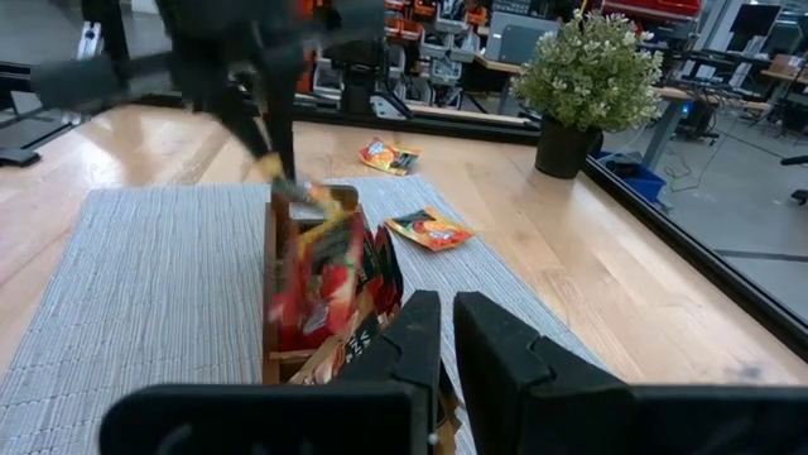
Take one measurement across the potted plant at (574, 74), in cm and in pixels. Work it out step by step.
Physical span ~ 15.5 cm
Opposite edges: (545, 35), (616, 131)
Span in pixels = sqrt((616 - 545)**2 + (131 - 35)**2) = 119 px
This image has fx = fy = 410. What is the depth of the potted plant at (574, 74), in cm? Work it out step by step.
Distance = focal length * physical span / span in pixels = 410 * 15.5 / 119 = 53.4 cm
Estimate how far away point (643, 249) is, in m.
0.462
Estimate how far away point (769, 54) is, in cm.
366.0
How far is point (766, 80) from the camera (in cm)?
368.1
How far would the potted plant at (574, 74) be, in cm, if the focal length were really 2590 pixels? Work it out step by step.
Distance = focal length * physical span / span in pixels = 2590 * 15.5 / 119 = 337.4 cm
